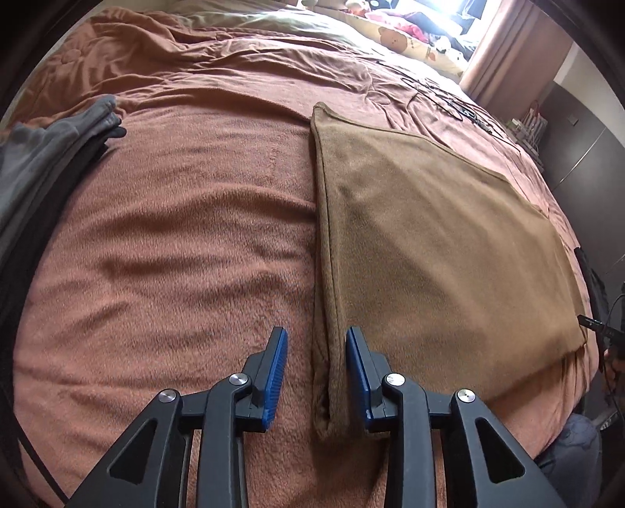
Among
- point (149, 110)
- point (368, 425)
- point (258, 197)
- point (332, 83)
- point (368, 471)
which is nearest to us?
point (368, 425)

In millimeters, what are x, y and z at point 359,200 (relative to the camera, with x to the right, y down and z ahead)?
(36, -56, 183)

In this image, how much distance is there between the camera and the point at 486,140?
0.445 m

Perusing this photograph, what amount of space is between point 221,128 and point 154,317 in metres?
0.200

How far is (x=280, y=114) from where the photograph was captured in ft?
0.783

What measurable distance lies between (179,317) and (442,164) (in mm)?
328

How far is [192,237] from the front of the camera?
0.470ft

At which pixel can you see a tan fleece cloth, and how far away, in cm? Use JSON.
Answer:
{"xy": [429, 234], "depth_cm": 18.5}

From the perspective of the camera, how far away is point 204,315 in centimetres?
12.1

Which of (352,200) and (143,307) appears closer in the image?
(143,307)

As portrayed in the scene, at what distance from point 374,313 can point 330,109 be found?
10.64 inches

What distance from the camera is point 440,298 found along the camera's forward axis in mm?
153

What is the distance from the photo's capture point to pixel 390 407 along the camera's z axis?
0.228 ft

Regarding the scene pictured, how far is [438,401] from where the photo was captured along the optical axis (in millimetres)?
71

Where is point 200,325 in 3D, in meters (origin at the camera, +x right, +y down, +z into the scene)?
(-0.061, 0.029, 0.118)

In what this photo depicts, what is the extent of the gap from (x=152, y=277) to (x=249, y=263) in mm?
63

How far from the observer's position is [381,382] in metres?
0.078

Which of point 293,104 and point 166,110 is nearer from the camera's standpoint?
point 166,110
